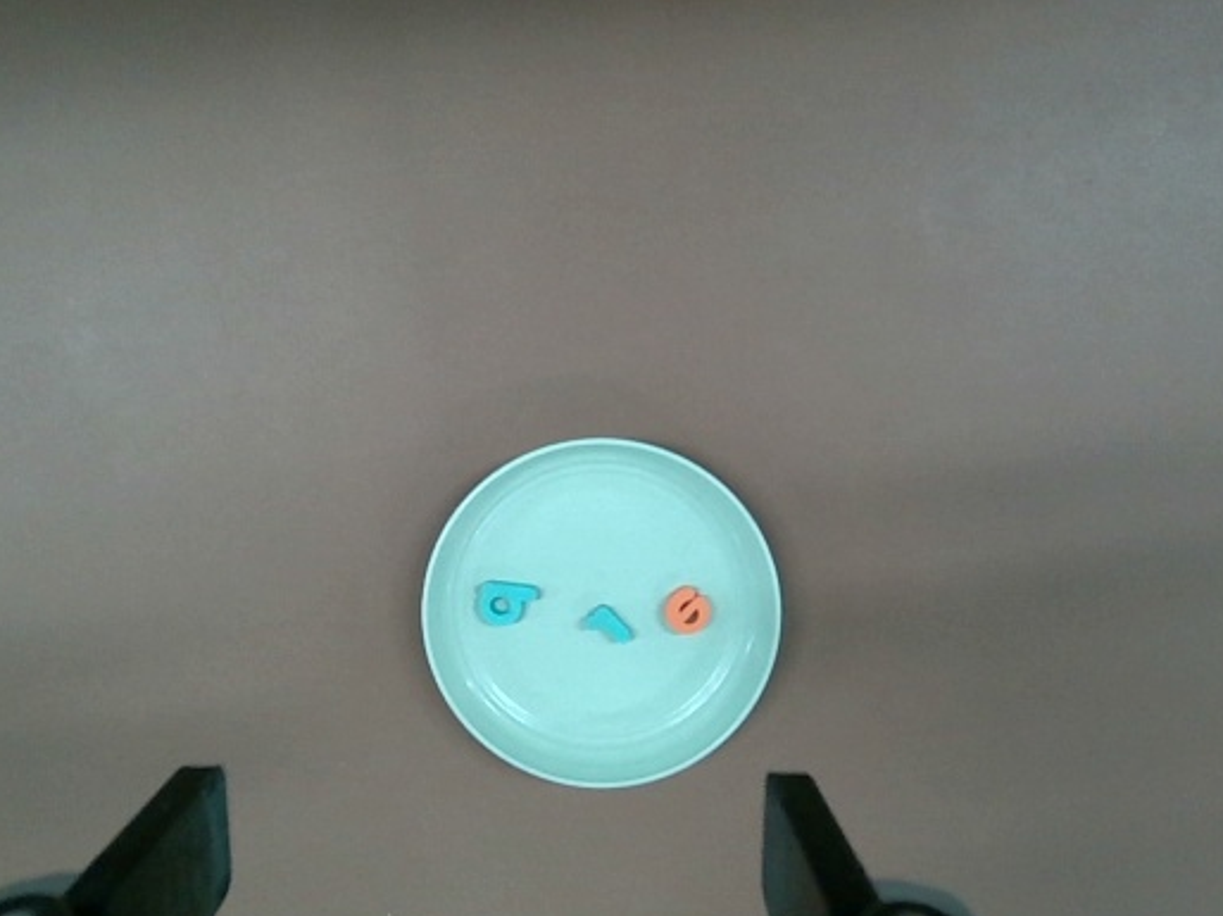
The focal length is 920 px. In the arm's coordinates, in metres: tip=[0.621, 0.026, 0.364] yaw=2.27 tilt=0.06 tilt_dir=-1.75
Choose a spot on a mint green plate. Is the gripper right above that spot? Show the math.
Mint green plate: at (615, 524)
Spot straight below the gripper: (565, 518)
Gap right in the image ~ 0.028 m
Gap up in the image ~ -0.004 m
Image right, in the arm's axes = (cos(yaw), sin(yaw)) = (cos(2.27), sin(2.27)) = (-0.644, 0.765)
Image up, in the arm's axes = (-sin(yaw), cos(yaw)) = (-0.765, -0.644)
Move = gap right * image right + gap up * image up = 0.028 * (-0.644, 0.765) + (-0.004) * (-0.765, -0.644) = (-0.015, 0.024) m
Goal = tip + move = (0.621, 0.026) + (-0.015, 0.024) = (0.606, 0.050) m
Distance to move = sqrt((-0.015)**2 + 0.024**2) = 0.028 m
Lined up (within 0.02 m)? 0.028 >= 0.02, so no
